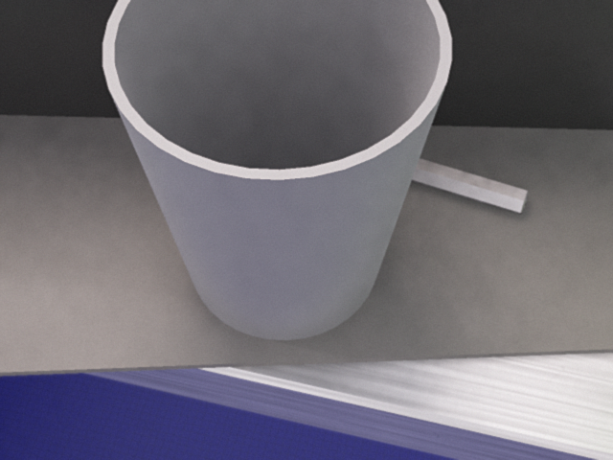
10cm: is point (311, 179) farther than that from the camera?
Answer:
yes
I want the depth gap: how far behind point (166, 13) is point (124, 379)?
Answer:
Looks like 6.2cm.
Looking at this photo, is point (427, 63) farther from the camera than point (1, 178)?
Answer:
no
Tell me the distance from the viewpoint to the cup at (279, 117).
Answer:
Somewhere near 36.3cm.
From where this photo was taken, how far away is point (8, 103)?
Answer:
Somewhere near 40.3cm.
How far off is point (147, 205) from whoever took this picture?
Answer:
I'd estimate 38.5cm.
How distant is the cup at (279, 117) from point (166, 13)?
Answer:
Roughly 6.4cm in a straight line.
